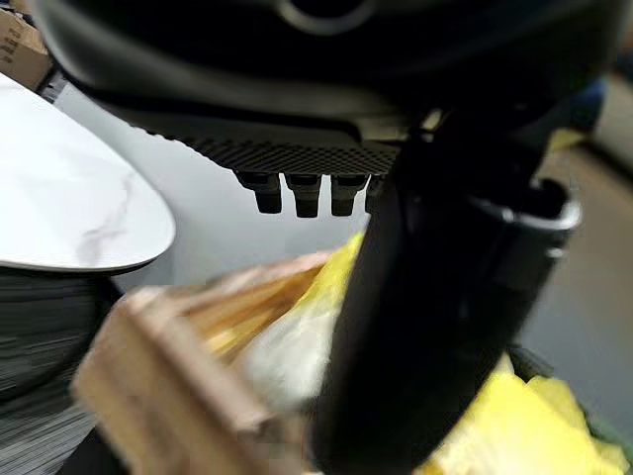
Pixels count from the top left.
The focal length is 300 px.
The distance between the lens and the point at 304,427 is five inches.
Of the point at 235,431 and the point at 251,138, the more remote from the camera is the point at 235,431.
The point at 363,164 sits three inches from the camera.
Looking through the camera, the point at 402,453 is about three inches away.
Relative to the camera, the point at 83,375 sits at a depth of five inches.
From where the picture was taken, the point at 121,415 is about five inches away.
